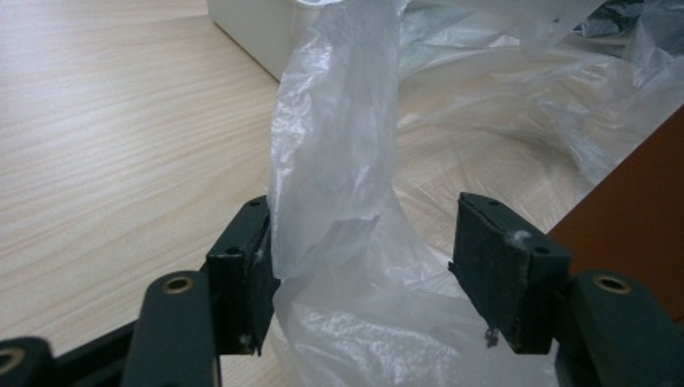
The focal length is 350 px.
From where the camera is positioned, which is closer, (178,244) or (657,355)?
(657,355)

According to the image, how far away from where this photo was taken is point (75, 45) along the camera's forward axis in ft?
0.932

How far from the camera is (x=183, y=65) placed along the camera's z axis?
294 mm

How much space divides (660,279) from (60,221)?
0.267 metres

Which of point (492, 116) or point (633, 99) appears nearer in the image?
point (633, 99)

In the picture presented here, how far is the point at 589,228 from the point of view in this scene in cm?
14.6

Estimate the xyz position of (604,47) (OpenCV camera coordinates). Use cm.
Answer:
(19.0, -10.6, 25.2)

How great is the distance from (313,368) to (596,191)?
139 millimetres

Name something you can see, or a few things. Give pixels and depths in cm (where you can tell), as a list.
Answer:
- film [339,121]
- brown box [636,210]: 13.0 cm

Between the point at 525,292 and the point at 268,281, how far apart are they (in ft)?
0.189

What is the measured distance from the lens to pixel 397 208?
0.221 metres

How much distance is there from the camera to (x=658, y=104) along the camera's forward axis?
0.241 meters

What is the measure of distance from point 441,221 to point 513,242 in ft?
0.510

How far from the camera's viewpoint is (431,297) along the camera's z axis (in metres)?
0.188

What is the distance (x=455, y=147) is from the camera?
285 millimetres

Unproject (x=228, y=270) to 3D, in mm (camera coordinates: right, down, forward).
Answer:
(-23, 15, 70)

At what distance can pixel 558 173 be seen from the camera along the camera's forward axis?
0.283m

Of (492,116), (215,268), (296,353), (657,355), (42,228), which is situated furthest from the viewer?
(492,116)
